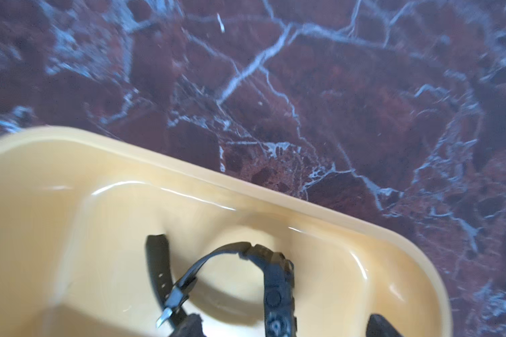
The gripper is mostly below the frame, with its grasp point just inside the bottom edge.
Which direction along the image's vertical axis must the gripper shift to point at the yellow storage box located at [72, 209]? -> Up
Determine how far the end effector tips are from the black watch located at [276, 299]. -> 27 mm
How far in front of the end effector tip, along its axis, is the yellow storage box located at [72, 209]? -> 68 mm
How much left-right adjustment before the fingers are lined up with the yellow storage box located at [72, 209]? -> Left 142 mm
